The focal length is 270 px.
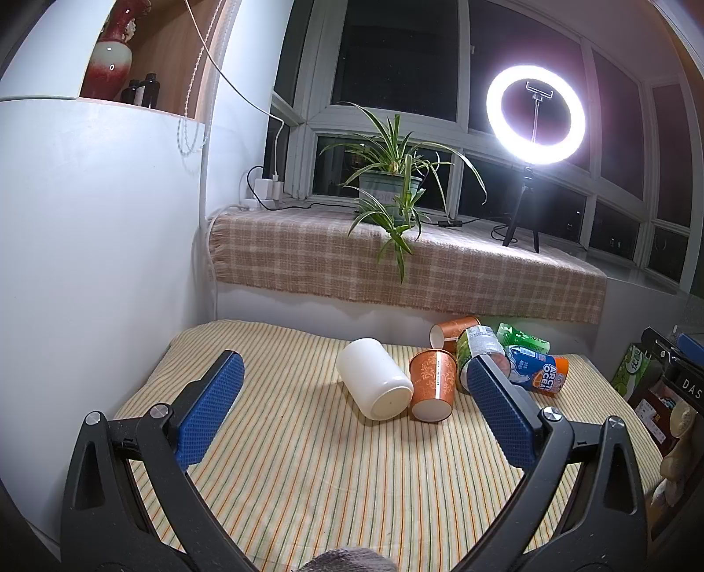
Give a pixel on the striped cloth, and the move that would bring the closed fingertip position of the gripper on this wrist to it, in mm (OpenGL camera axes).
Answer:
(307, 462), offset (-47, -158, -101)

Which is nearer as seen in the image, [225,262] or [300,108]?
[225,262]

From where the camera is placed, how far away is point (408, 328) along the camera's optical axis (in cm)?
51.6

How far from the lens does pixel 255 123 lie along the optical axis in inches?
23.84

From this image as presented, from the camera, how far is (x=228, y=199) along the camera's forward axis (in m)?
0.561

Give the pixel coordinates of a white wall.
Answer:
[87,264]

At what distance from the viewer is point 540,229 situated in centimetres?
116.9

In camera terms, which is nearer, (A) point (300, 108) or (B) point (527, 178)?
(B) point (527, 178)

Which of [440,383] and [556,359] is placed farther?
[556,359]

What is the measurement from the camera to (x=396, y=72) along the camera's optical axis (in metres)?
0.984

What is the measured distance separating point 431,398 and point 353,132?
3.691 ft

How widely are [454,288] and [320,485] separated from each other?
1.299 ft

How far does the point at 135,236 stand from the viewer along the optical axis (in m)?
0.305

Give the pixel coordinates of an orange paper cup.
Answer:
[434, 385]

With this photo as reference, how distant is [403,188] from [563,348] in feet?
1.811

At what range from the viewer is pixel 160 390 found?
271 mm

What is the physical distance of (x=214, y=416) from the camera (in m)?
0.077

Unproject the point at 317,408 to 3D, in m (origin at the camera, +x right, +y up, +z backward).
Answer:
(-0.046, -0.166, -0.314)

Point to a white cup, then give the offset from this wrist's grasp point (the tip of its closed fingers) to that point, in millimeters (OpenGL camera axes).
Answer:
(374, 378), offset (25, -80, -163)

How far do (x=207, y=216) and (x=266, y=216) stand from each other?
126mm

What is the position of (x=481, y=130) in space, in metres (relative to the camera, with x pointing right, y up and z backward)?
(0.599, 0.687, -1.023)
